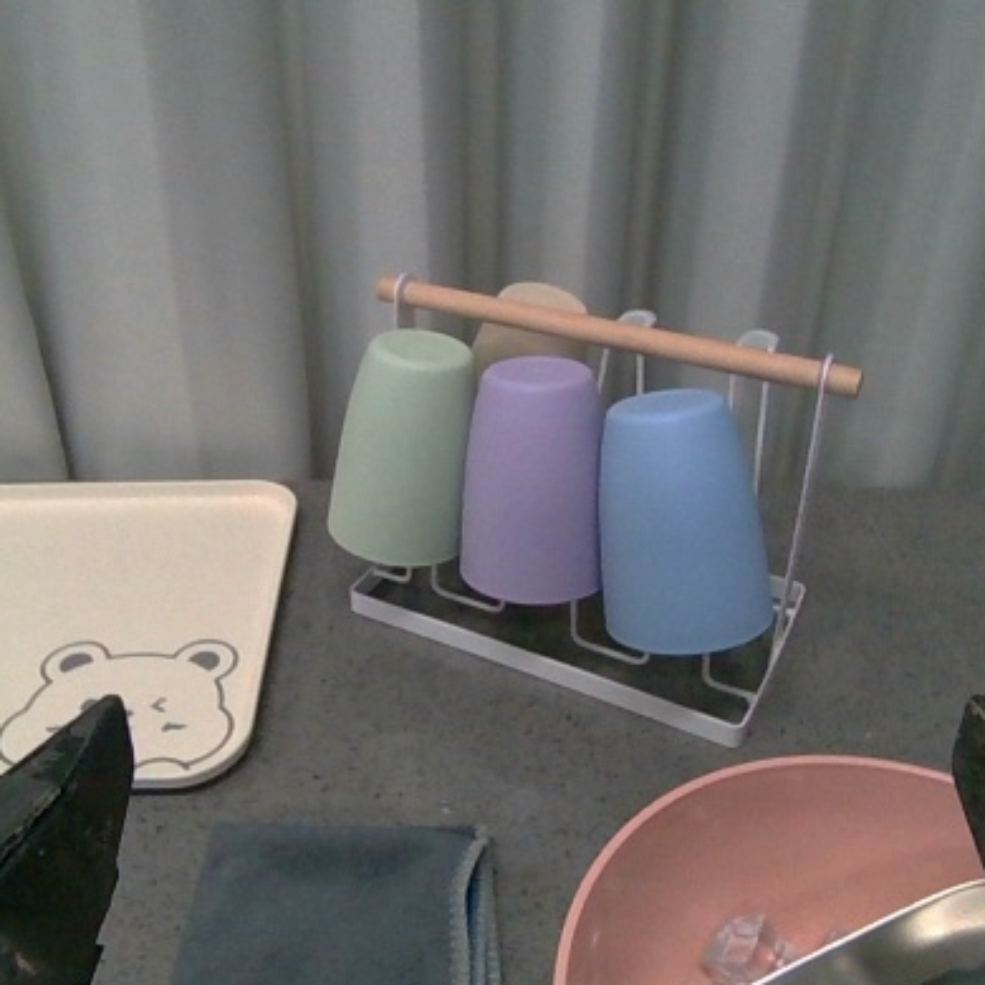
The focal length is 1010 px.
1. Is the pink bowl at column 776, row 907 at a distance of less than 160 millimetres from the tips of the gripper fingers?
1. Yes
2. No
2.
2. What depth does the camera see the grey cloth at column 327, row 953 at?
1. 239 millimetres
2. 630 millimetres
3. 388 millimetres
3.
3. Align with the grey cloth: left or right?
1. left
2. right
1.
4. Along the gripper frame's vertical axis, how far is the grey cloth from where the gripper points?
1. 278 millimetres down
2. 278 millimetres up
1.
